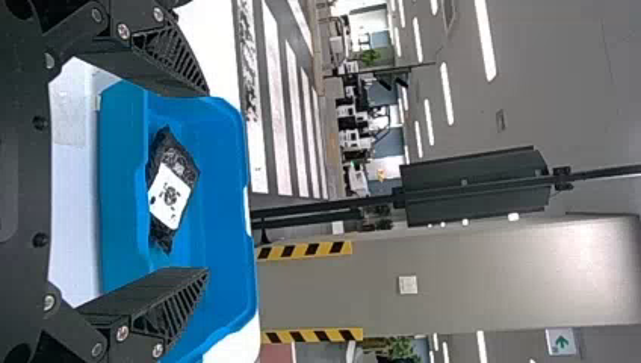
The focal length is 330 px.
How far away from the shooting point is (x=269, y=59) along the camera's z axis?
366.5 centimetres

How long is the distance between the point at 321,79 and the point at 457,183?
5592 mm

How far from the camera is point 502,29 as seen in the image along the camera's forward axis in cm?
387.6

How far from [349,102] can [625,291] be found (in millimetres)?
6953

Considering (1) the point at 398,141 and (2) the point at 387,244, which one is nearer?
(2) the point at 387,244

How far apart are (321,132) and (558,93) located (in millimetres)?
4430

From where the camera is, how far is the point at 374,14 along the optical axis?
7.75 meters

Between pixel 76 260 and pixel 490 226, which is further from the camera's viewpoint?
pixel 490 226

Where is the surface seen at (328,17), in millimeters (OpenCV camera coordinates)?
(74, -3833, 7707)

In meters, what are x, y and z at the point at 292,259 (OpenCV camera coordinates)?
(-0.251, 0.601, 2.485)

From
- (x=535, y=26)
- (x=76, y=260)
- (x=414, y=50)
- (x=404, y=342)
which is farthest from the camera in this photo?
(x=414, y=50)

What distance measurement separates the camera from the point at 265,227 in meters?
2.57

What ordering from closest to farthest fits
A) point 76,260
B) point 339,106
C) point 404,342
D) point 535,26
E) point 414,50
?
point 76,260 → point 535,26 → point 404,342 → point 414,50 → point 339,106

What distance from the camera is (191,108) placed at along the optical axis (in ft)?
1.48

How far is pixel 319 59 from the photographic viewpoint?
6.62 m

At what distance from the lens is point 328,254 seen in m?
2.45

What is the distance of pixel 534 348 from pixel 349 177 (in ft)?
18.29

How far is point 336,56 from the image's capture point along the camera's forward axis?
7.88 metres

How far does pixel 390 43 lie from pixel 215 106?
8.02 meters

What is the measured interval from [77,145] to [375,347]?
24.316 ft

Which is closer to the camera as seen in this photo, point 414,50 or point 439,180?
point 439,180

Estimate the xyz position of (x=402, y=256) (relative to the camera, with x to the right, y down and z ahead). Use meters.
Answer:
(0.556, 0.551, 2.364)

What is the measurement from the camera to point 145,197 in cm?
30.3
